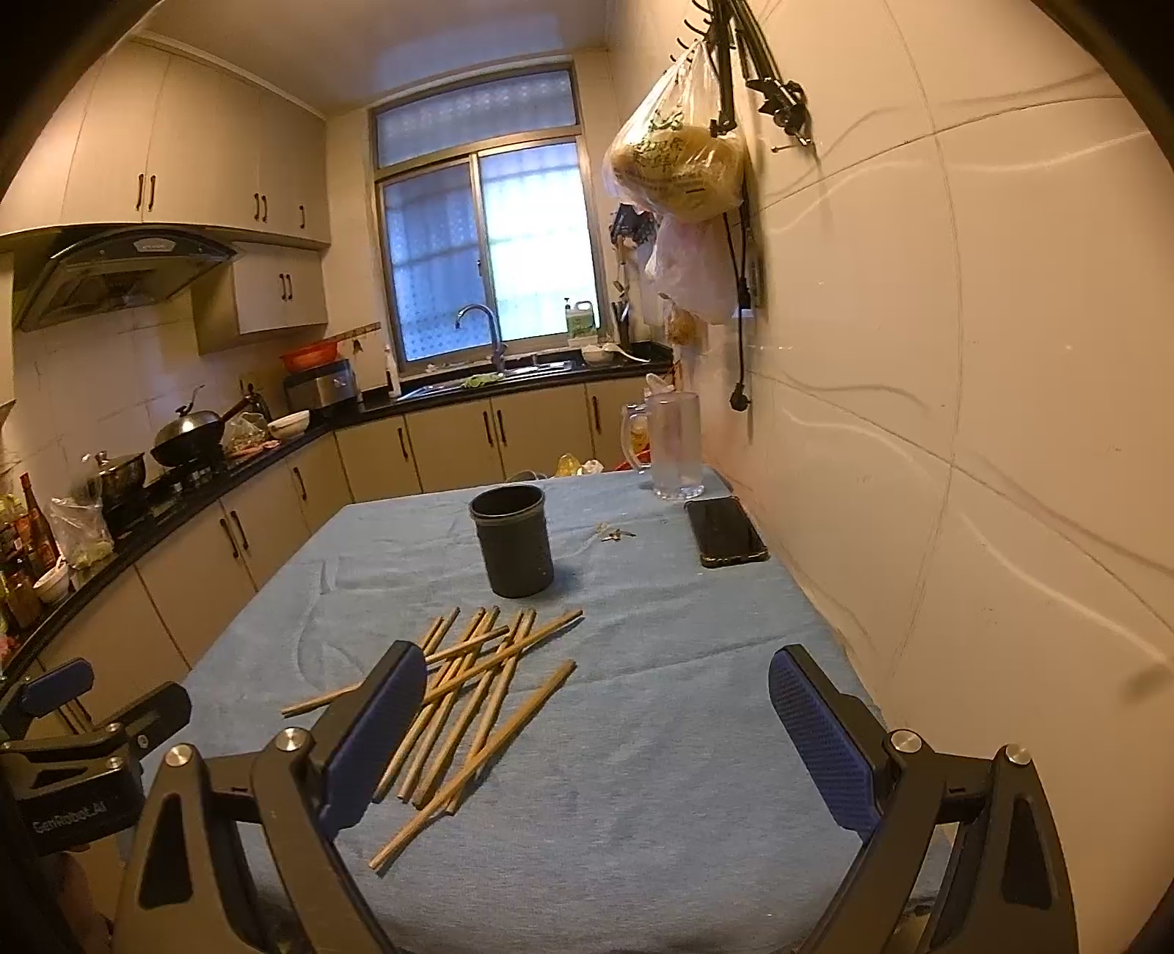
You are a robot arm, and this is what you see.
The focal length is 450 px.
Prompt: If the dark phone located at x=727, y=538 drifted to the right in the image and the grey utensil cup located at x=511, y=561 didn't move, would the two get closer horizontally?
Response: no

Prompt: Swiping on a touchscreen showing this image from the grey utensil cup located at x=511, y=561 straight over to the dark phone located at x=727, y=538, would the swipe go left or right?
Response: right

